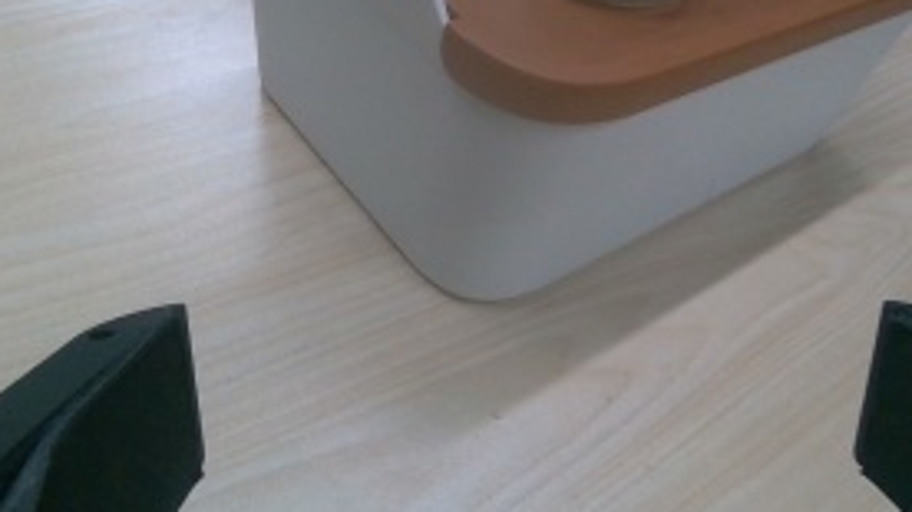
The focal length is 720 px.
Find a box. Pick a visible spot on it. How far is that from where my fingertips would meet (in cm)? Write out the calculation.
Where the fingertips would meet: pixel (517, 332), depth ≈ 11.4 cm
Box: pixel (527, 120), depth ≈ 18.0 cm
Ahead = object depth - fingertip depth = 18.0 - 11.4 = 6.6 cm
Right of the fingertips ≈ 0.8 cm
Down from the fingertips ≈ -4.9 cm
Straight-line distance = √(ahead² + right² + down²) = √(6.6² + 0.8² + (-4.9)²) = 8.3 cm
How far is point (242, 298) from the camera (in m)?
0.232
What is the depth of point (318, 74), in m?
0.249
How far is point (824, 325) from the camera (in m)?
0.273
